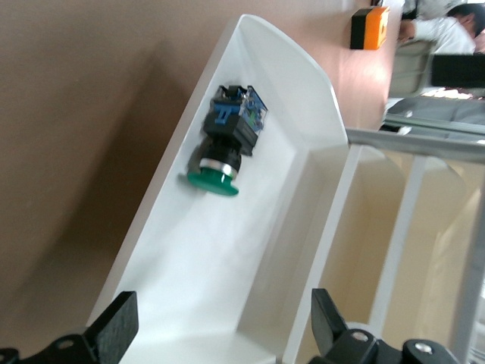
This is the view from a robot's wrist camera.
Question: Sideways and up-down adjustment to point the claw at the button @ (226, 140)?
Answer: Left: 0.3 cm / up: 9.0 cm.

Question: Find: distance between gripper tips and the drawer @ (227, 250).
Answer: 12.4 cm.

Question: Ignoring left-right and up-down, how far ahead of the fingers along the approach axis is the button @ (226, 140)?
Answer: 5.7 cm.

